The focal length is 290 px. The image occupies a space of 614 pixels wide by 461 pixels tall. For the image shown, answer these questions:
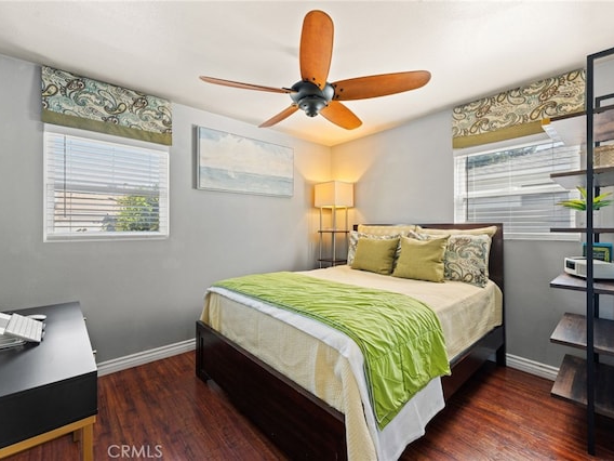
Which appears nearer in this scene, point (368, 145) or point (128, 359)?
point (128, 359)

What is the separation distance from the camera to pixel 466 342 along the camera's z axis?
2.12 meters

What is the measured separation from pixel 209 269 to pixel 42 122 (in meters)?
1.86

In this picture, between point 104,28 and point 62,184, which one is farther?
point 62,184

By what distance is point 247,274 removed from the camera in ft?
11.3

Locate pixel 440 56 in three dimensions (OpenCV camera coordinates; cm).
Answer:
(96, -126, 217)

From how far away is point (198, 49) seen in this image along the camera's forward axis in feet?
6.67

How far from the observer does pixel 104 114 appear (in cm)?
247

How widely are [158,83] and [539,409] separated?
3851 mm

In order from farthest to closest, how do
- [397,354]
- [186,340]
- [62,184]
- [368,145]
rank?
[368,145] → [186,340] → [62,184] → [397,354]

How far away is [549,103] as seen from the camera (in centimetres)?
248

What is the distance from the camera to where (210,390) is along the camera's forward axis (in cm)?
225

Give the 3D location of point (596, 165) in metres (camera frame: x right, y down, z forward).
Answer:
(1.79, -0.41, 1.89)

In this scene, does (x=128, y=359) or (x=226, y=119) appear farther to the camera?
(x=226, y=119)

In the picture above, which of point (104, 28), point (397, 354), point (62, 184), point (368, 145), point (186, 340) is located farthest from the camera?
point (368, 145)

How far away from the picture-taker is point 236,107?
3.03m

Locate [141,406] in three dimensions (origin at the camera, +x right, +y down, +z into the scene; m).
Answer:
(-1.18, 1.24, 2.04)

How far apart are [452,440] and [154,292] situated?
260cm

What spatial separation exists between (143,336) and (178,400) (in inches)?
34.1

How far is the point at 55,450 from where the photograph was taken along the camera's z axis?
64.2 inches

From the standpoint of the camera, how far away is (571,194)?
247cm

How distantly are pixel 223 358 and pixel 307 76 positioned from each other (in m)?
1.94

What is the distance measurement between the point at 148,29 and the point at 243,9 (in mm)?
662
